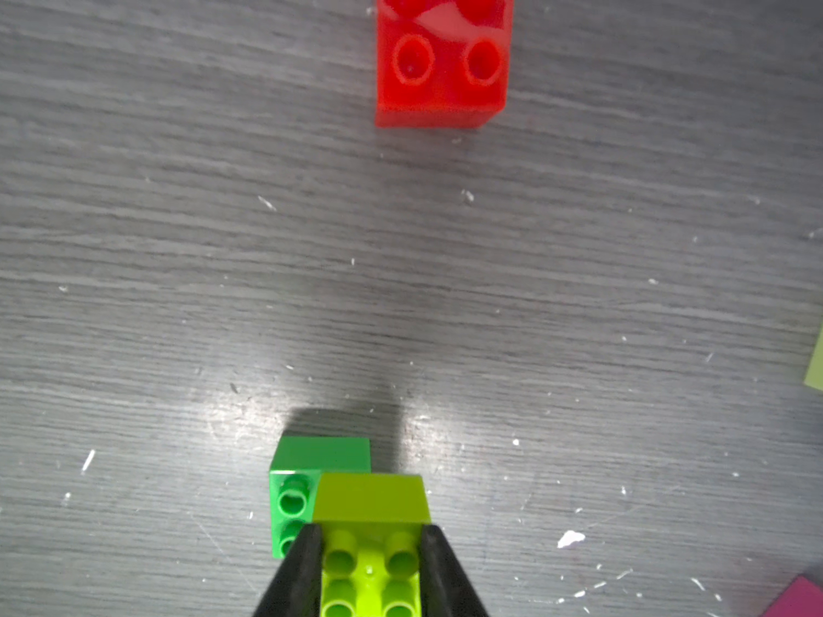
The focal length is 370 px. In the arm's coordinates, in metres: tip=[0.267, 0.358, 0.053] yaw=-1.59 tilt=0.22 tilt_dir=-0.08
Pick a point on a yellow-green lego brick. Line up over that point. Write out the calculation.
Yellow-green lego brick: at (372, 500)
Going straight down, the gripper lands at: (383, 542)
Gap right in the picture: about -0.003 m
Gap up in the picture: about 0.006 m
Picture right, in the arm's axes = (cos(yaw), sin(yaw)) = (cos(-1.59), sin(-1.59)) = (-0.019, -1.000)
Picture up, in the arm's axes = (-sin(yaw), cos(yaw)) = (1.000, -0.019)
Move = gap right * picture right + gap up * picture up = -0.003 * (-0.019, -1.000) + 0.006 * (1.000, -0.019) = (0.006, 0.003) m
Target = tip + move = (0.267, 0.358) + (0.006, 0.003) = (0.273, 0.361) m
Distance to move = sqrt(0.006^2 + 0.003^2) = 0.007 m
Already lined up (within 0.02 m)? 0.007 < 0.02, so yes
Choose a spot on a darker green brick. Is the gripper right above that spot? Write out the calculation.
Darker green brick: at (316, 455)
Going straight down, the gripper lands at: (383, 542)
Gap right in the picture: about -0.021 m
Gap up in the picture: about 0.006 m
Picture right, in the arm's axes = (cos(yaw), sin(yaw)) = (cos(-1.59), sin(-1.59)) = (-0.019, -1.000)
Picture up, in the arm's axes = (-sin(yaw), cos(yaw)) = (1.000, -0.019)
Move = gap right * picture right + gap up * picture up = -0.021 * (-0.019, -1.000) + 0.006 * (1.000, -0.019) = (0.006, 0.021) m
Target = tip + move = (0.267, 0.358) + (0.006, 0.021) = (0.273, 0.379) m
Distance to move = sqrt(0.006^2 + 0.021^2) = 0.022 m
Lined up (within 0.02 m)? 0.022 >= 0.02, so no
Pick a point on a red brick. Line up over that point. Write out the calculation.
Red brick: at (442, 67)
Going straight down, the gripper lands at: (383, 542)
Gap right in the picture: about 0.014 m
Gap up in the picture: about 0.107 m
Picture right, in the arm's axes = (cos(yaw), sin(yaw)) = (cos(-1.59), sin(-1.59)) = (-0.019, -1.000)
Picture up, in the arm's axes = (-sin(yaw), cos(yaw)) = (1.000, -0.019)
Move = gap right * picture right + gap up * picture up = 0.014 * (-0.019, -1.000) + 0.107 * (1.000, -0.019) = (0.107, -0.016) m
Target = tip + move = (0.267, 0.358) + (0.107, -0.016) = (0.374, 0.342) m
Distance to move = sqrt(0.107^2 + (-0.016)^2) = 0.108 m
Already lined up (within 0.02 m)? 0.108 >= 0.02, so no
